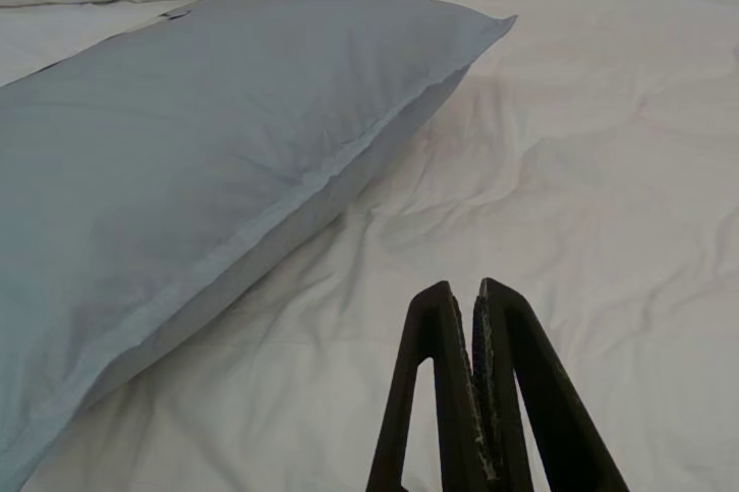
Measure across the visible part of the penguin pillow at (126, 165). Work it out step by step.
True size ≈ 20.1 cm
Opposite edges: (43, 71), (242, 294)
Size in pixels = √((242 − 43)² + (294 − 71)²) = 299 px
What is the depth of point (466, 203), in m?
0.592
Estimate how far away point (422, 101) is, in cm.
55.9
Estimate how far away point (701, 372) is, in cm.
44.6
